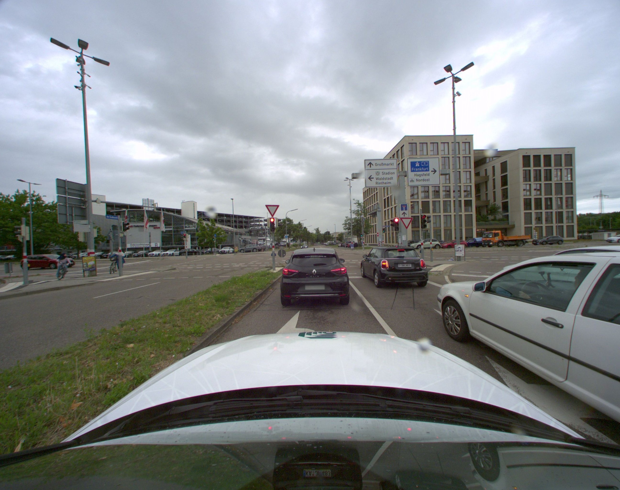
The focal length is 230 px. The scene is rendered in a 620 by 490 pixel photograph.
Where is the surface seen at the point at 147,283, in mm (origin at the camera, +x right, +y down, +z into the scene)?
(-7338, 1741, 10192)

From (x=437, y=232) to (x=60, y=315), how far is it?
62528 mm

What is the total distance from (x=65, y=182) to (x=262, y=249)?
35142 mm

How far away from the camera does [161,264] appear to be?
2289 cm

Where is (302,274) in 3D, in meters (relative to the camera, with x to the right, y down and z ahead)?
(-0.27, 0.72, 5.48)

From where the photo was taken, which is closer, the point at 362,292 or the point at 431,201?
the point at 362,292

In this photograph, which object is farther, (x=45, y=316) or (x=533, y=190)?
(x=533, y=190)

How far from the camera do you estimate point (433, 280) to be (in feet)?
29.8

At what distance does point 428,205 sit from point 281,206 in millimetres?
52022

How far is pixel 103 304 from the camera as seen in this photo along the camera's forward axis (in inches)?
258

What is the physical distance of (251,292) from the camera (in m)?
6.58

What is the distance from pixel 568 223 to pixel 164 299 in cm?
8501

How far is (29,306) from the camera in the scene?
259 inches

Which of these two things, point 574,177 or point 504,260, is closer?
point 504,260

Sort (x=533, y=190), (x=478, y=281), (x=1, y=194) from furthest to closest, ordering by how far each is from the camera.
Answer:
(x=533, y=190)
(x=1, y=194)
(x=478, y=281)

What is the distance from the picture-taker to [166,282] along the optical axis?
10.5 metres

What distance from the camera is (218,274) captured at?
13.0m

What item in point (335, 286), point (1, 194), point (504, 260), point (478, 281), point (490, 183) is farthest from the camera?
point (490, 183)

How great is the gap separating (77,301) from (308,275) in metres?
7.33

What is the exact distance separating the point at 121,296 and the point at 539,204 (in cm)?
8048

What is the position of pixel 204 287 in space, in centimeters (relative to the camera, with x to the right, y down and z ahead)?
(-409, 163, 866)

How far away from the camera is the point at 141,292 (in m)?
8.03

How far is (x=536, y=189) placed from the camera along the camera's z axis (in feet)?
188
